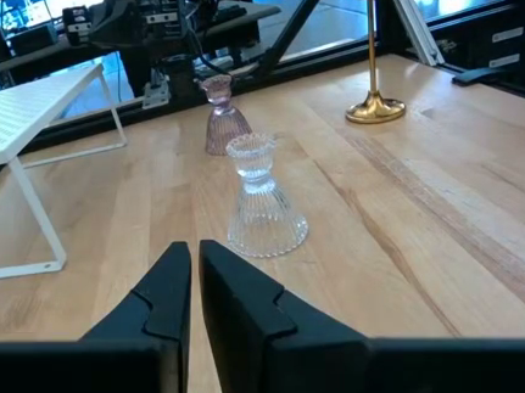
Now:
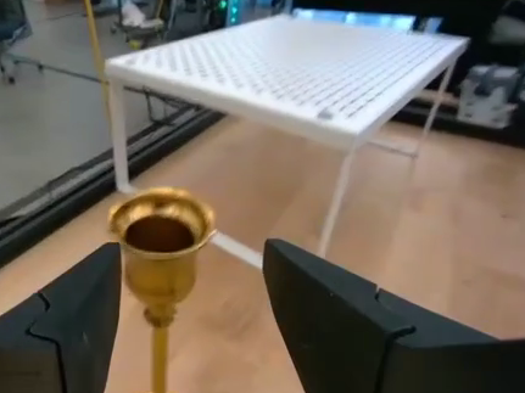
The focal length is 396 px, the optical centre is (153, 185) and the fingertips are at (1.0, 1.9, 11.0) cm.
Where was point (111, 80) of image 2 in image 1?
out of view
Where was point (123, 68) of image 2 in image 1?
out of view
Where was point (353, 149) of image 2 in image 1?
[10, 160]
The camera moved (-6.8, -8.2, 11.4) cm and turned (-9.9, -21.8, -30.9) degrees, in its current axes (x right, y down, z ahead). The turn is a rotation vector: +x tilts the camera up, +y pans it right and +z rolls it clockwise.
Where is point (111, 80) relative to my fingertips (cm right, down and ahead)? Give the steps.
Same point in image 1: out of view, so can't triangulate
Depth by eye ≈ 34.5 cm
Right of the camera = (x - centre x) * depth / focal length = (111 - 153) * 34.5 / 396 = -3.7 cm
Down from the camera = (y - centre y) * depth / focal length = (80 - 185) * 34.5 / 396 = -9.1 cm
Offset = (right, down, depth) - fingertips = (-3.7, -9.1, 34.5) - (1.0, 1.9, 11.0) = (-4.7, -11.0, 23.5) cm
Between the fingers? no
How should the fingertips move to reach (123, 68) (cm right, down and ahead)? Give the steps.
Same point in image 1: out of view, so can't triangulate
Depth by eye ≈ 32.7 cm
Right of the camera = (x - centre x) * depth / focal length = (123 - 153) * 32.7 / 396 = -2.5 cm
Down from the camera = (y - centre y) * depth / focal length = (68 - 185) * 32.7 / 396 = -9.7 cm
Offset = (right, down, depth) - fingertips = (-2.5, -9.7, 32.7) - (1.0, 1.9, 11.0) = (-3.5, -11.6, 21.7) cm
Between the fingers? no
